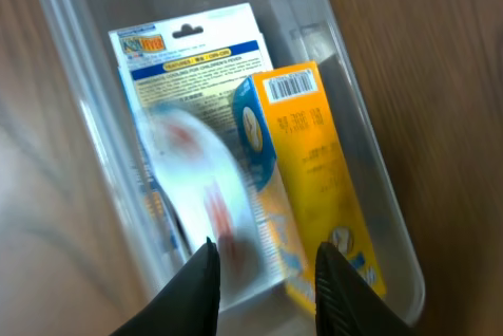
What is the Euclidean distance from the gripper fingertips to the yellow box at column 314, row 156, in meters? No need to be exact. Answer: 0.10 meters
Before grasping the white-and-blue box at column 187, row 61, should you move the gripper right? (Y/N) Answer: N
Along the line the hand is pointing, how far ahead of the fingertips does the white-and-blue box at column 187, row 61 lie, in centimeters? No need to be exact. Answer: 16 centimeters
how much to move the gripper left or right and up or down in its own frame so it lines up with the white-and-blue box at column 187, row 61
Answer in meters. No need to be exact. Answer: left: 0.05 meters, then up: 0.03 meters
